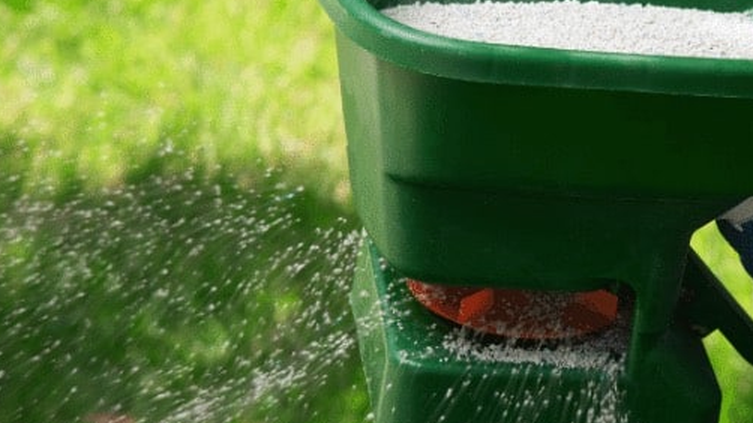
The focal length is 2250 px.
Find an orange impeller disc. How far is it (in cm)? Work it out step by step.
Pixel: (519, 309)
Edges: (411, 293), (615, 317)
Span in the image = sqrt((615 - 411)^2 + (317 - 293)^2) = 205 px
Physical span: about 10.3 cm
Distance = focal length * physical span / span in the image = 2250 * 10.3 / 205 = 113.0 cm
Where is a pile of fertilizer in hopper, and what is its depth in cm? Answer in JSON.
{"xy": [596, 27], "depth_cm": 113.2}
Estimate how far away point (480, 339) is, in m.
1.135
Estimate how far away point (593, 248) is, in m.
1.047
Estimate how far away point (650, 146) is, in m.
0.999
